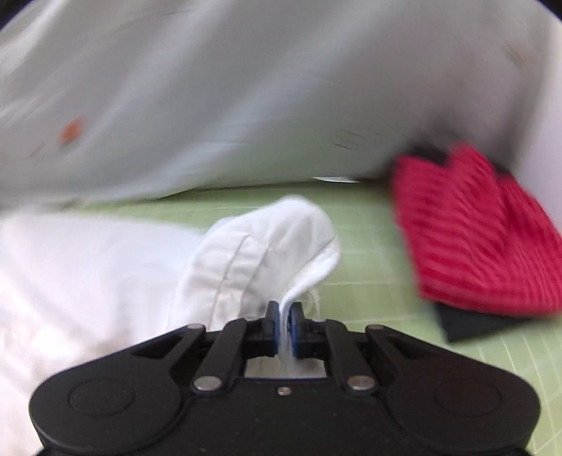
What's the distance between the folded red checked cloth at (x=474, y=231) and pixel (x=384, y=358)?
They're about 207 mm apart.
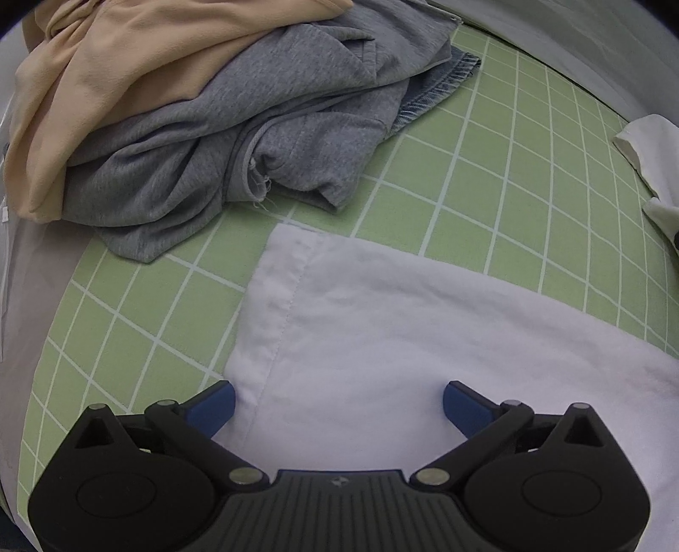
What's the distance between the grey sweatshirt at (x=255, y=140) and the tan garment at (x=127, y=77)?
They're about 78 mm apart.
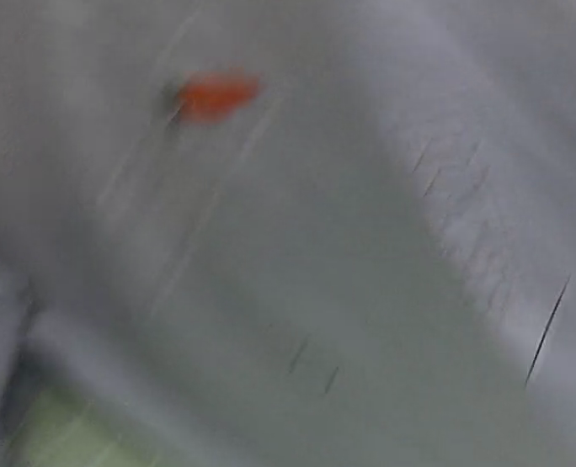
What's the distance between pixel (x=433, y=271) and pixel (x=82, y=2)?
They're about 304 mm apart.
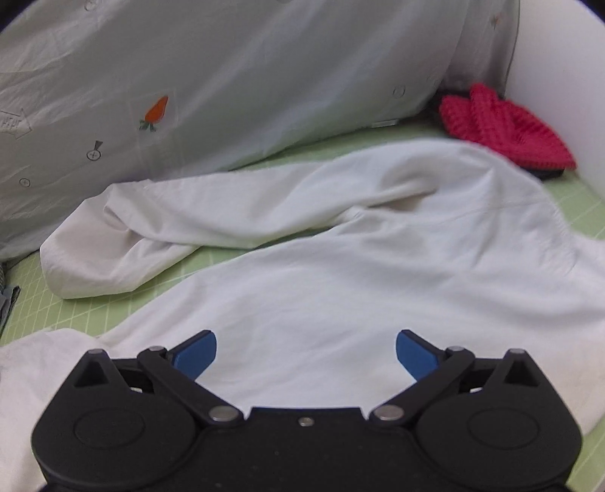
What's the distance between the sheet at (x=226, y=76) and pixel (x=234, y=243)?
They're about 265 mm apart.
